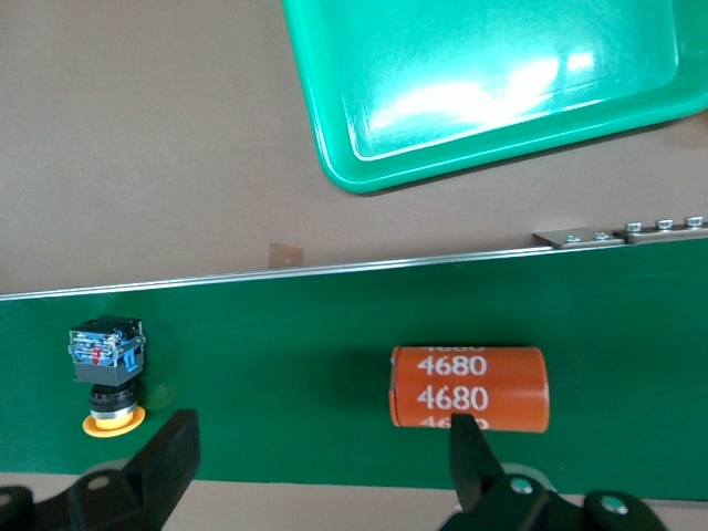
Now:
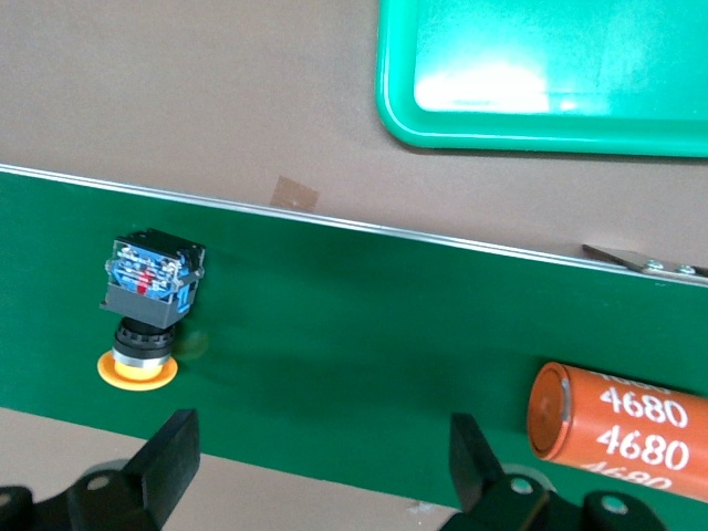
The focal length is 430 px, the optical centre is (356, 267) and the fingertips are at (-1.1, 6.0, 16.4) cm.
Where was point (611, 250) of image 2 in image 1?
[554, 233]
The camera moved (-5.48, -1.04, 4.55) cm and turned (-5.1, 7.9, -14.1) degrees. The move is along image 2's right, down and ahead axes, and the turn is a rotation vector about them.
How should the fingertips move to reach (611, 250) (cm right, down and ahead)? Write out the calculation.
Same point in image 1: (554, 233)
Lens distortion: small
With the camera's turn undone = (554, 233) rotated by (5.1, -7.9, 14.1) degrees = (494, 237)
Shift in x = 494 - 611 = -117 px
Pixels from centre = 494 - 356 = 138 px
Depth = (focal length × move right - pixels from centre × move ahead) / shift = (430 × (-5.48) - 138 × 4.55) / (-117) = (-2356.4 - 627.9) / (-117) = -2984.3 / (-117) = 25.5 cm
Right of the camera = (x - centre x) × depth / focal length = (611 - 356) × 25.5 / 430 = 15.1 cm
Down from the camera = (y - centre y) × depth / focal length = (250 - 267) × 25.5 / 430 = -1.0 cm
Offset = (right, down, depth) - fingertips = (15.1, -1.0, 25.5) - (-1.1, 6.0, 16.4) = (16.2, -7.0, 9.1) cm
Would the fingertips close on that exact spot? no
